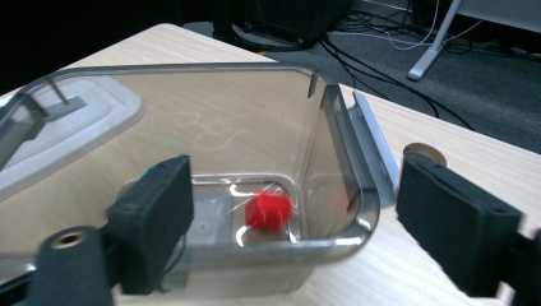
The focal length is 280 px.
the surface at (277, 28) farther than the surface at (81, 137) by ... 151 cm
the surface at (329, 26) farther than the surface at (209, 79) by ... 165 cm
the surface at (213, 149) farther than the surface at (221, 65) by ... 6 cm
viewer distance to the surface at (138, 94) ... 24 cm
